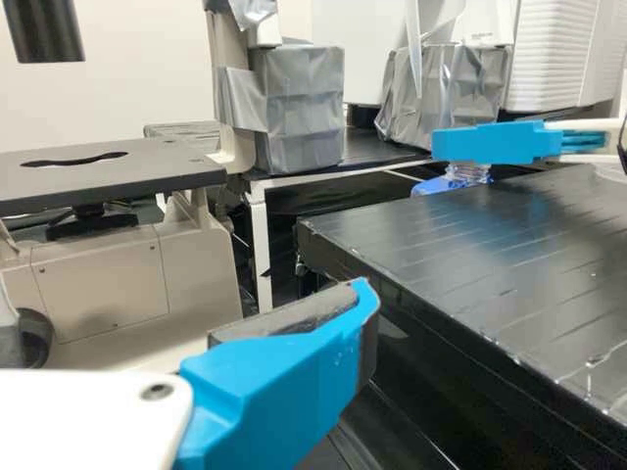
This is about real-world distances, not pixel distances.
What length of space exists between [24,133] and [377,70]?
2.297 feet

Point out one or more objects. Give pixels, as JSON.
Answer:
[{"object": "small clear bottle", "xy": [459, 178]}]

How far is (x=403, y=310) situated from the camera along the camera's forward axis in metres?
0.20

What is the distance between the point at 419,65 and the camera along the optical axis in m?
0.42

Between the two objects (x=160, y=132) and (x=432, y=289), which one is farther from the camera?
(x=160, y=132)

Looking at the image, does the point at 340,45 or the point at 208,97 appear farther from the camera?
the point at 208,97

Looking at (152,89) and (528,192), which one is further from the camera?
(152,89)

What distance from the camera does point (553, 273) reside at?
0.21 m

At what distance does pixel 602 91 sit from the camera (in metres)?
0.59

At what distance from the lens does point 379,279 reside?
215mm

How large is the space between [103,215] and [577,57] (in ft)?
1.81

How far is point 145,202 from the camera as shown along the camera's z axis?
2.753 feet

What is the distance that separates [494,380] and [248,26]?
298 mm

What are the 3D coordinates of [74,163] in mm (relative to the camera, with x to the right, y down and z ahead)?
(-201, -61, 364)

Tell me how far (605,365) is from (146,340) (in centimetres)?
33.6

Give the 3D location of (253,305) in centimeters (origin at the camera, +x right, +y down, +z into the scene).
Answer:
(-6.5, 7.5, 46.1)

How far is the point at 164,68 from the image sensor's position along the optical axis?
91.6cm

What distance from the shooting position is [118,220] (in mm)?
374
